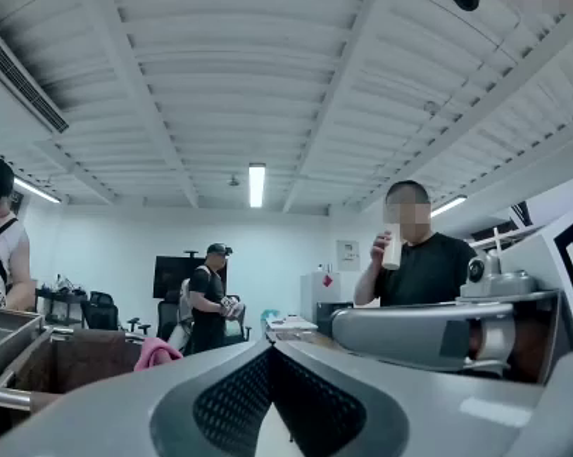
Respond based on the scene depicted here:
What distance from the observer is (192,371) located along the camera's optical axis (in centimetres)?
6.7

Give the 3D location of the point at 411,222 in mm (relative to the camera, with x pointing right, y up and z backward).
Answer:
(506, 25, -800)

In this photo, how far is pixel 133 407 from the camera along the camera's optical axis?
4.2cm

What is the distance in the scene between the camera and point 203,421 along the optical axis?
0.169ft

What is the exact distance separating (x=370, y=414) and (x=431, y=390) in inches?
0.97

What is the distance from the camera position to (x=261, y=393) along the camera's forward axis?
8.8 centimetres

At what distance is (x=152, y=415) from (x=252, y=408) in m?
0.055

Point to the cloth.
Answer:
[158, 355]

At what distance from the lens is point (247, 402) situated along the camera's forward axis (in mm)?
76

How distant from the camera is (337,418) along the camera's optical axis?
60 millimetres

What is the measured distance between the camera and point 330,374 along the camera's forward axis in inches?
2.75

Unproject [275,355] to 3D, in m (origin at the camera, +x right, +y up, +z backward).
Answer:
(-0.005, -0.063, -0.095)

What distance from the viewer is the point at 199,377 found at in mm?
63
